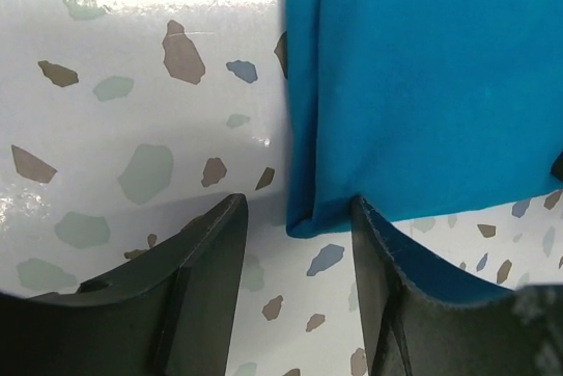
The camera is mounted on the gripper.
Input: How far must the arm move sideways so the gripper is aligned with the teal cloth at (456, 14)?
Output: Right 6.6 cm.
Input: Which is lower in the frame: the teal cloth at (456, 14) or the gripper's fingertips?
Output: The gripper's fingertips.
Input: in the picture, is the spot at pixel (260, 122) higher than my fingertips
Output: Yes.
